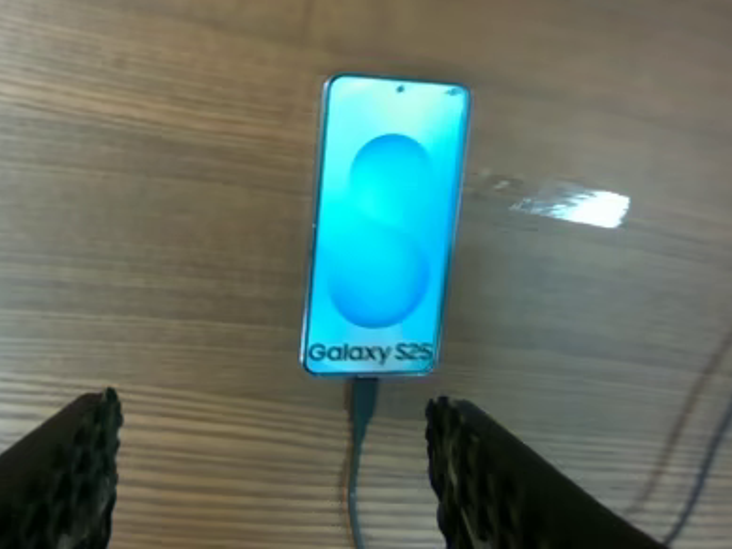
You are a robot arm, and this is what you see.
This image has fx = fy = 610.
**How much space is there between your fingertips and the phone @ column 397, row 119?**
20.7 centimeters

